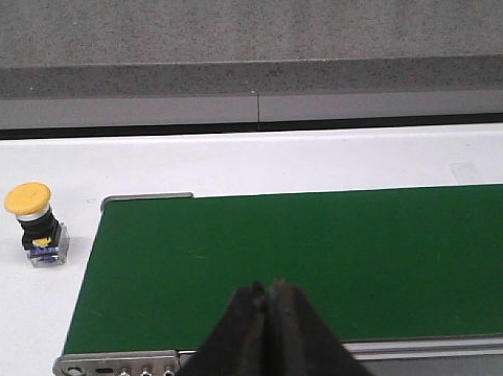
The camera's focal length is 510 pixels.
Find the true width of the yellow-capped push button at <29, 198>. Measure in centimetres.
4
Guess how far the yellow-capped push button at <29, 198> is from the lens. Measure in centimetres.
44
